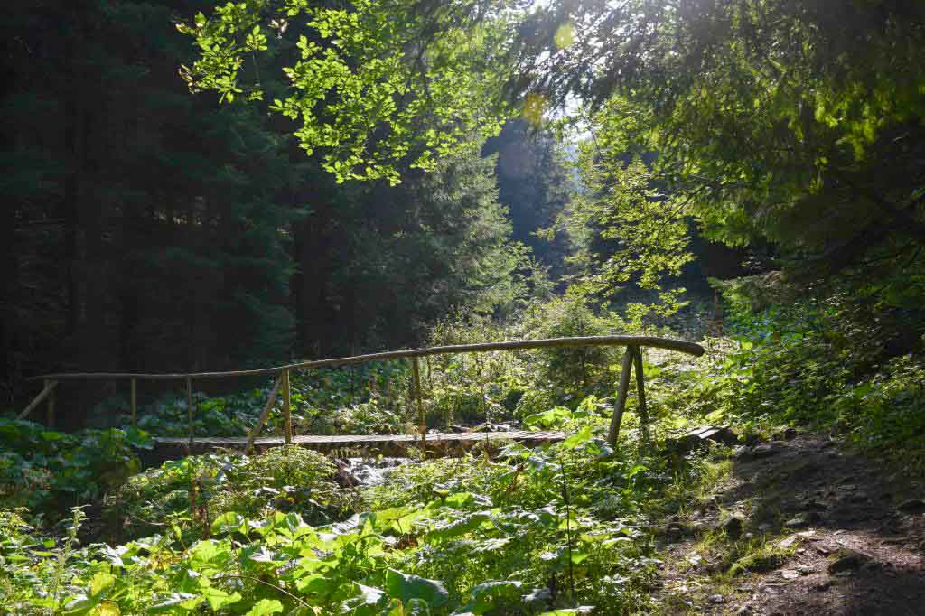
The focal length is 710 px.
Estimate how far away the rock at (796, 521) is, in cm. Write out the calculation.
Edge pixels: (784, 525), (810, 517)
Actual size ~ 14.2 cm
Size in pixels = sqrt((810 - 784)**2 + (525 - 517)**2) = 27 px
Depth = focal length * actual size / size in pixels = 710 * 14.2 / 27 = 373.4 cm
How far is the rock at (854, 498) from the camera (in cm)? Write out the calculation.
Edge pixels: (842, 499), (868, 497)
Actual size ~ 14.3 cm
Size in pixels = sqrt((868 - 842)**2 + (499 - 497)**2) = 26 px
Depth = focal length * actual size / size in pixels = 710 * 14.3 / 26 = 390.5 cm
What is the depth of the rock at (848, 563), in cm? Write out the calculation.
Edge pixels: (828, 565), (868, 559)
Actual size ~ 17.5 cm
Size in pixels = sqrt((868 - 828)**2 + (565 - 559)**2) = 40 px
Depth = focal length * actual size / size in pixels = 710 * 17.5 / 40 = 310.6 cm
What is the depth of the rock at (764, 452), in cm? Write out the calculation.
Edge pixels: (746, 456), (778, 448)
Actual size ~ 23.4 cm
Size in pixels = sqrt((778 - 746)**2 + (456 - 448)**2) = 33 px
Depth = focal length * actual size / size in pixels = 710 * 23.4 / 33 = 503.5 cm
